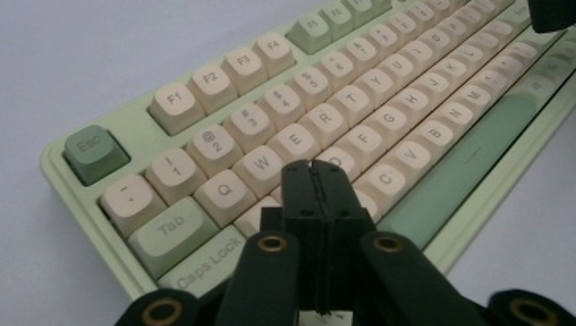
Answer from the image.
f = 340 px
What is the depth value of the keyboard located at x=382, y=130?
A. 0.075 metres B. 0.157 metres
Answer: B.
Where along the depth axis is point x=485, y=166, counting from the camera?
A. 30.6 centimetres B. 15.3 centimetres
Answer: B.
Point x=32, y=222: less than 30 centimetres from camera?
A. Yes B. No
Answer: A.
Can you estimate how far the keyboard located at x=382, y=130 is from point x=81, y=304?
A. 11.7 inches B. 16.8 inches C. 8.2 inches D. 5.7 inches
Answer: D.
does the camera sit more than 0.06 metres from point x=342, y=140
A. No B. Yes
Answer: B.
